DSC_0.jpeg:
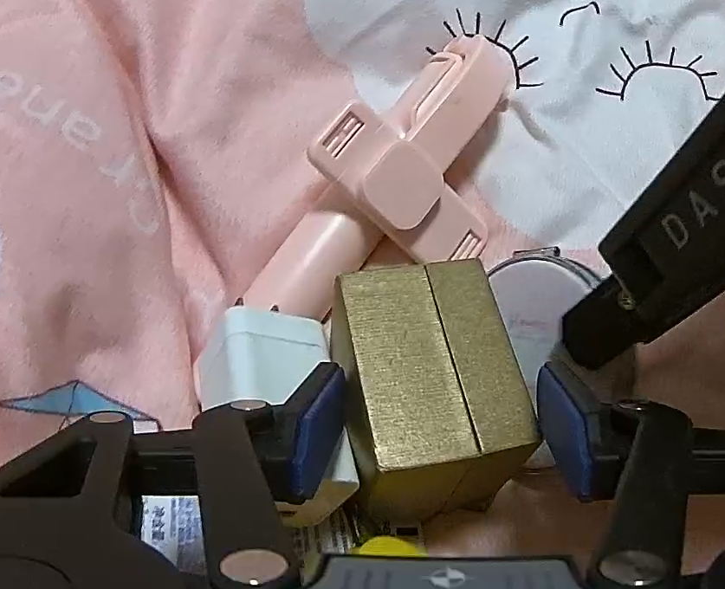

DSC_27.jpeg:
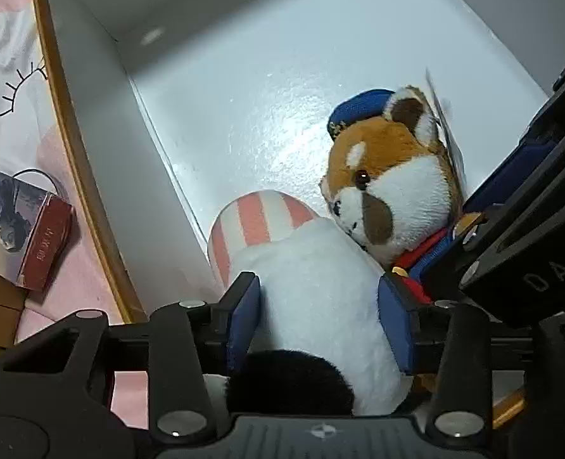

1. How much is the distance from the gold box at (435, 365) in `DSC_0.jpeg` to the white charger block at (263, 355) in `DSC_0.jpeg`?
approx. 50 millimeters
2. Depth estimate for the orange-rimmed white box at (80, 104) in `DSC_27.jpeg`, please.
approx. 175 millimeters
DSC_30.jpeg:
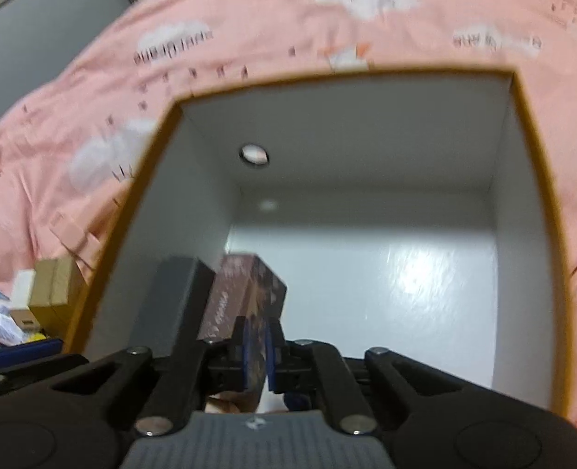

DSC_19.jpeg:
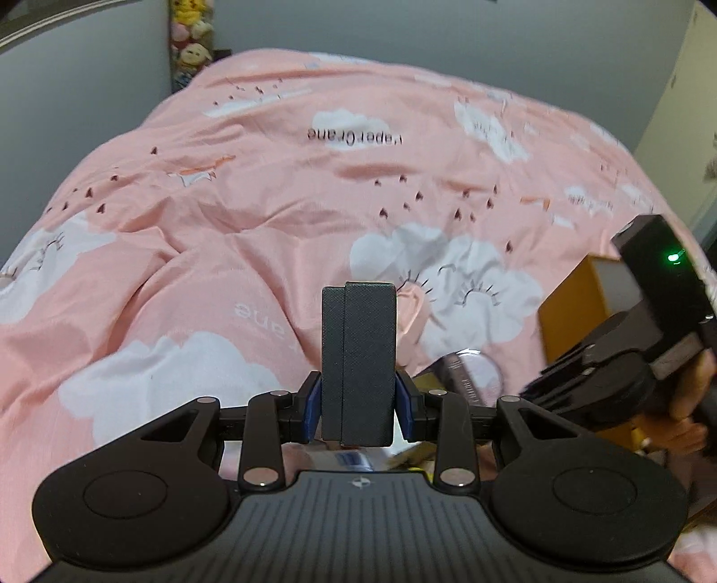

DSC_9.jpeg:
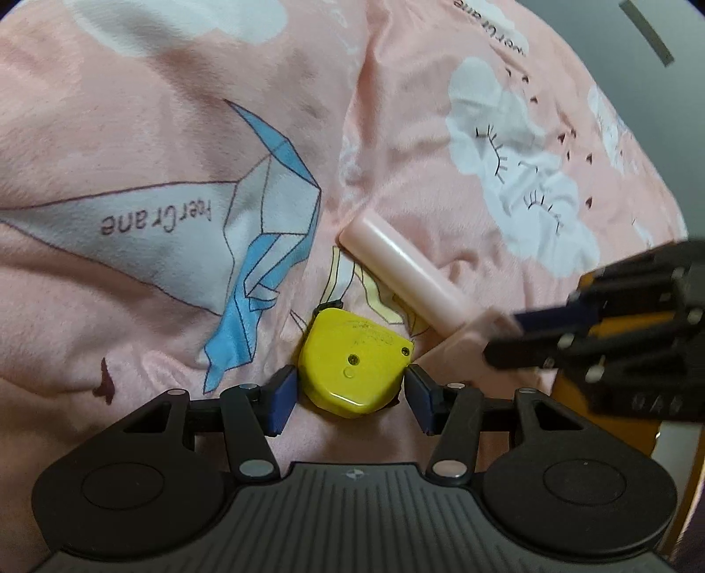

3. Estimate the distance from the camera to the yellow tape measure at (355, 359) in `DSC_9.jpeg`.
approx. 146 millimeters
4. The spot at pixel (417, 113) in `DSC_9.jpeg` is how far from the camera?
approx. 216 millimeters
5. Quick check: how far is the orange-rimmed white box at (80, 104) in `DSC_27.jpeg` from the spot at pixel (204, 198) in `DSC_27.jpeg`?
approx. 98 millimeters
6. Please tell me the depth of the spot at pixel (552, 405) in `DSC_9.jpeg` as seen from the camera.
approx. 78 millimeters
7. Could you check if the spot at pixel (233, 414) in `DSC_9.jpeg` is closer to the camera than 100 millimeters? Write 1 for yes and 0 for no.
1
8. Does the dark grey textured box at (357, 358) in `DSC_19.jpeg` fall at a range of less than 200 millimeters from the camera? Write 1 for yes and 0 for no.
1
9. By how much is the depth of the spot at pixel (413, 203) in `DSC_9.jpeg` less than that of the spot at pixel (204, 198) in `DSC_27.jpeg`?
46 millimeters
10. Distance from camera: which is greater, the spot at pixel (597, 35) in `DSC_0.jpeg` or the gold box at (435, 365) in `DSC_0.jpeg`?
the spot at pixel (597, 35) in `DSC_0.jpeg`
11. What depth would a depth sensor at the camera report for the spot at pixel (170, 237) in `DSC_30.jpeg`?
approx. 222 millimeters
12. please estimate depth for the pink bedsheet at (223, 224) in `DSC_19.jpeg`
approx. 341 millimeters
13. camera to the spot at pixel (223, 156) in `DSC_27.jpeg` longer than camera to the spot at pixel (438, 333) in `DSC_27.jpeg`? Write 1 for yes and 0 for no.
1
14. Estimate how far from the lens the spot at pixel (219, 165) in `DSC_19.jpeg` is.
approx. 398 millimeters
